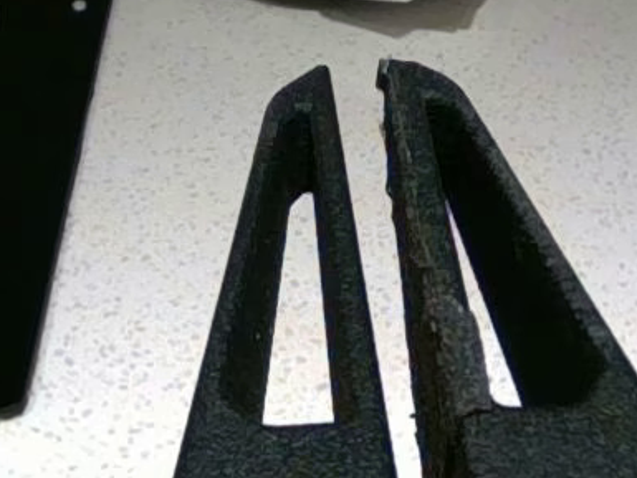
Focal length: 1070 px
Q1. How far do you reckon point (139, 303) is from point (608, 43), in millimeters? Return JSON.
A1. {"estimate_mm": 284}

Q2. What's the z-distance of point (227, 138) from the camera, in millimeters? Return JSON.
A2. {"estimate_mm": 504}

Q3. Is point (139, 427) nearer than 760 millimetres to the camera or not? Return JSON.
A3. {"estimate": true}

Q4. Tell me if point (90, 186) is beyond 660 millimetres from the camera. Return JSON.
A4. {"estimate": false}

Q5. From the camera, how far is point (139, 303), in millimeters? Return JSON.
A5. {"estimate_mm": 433}

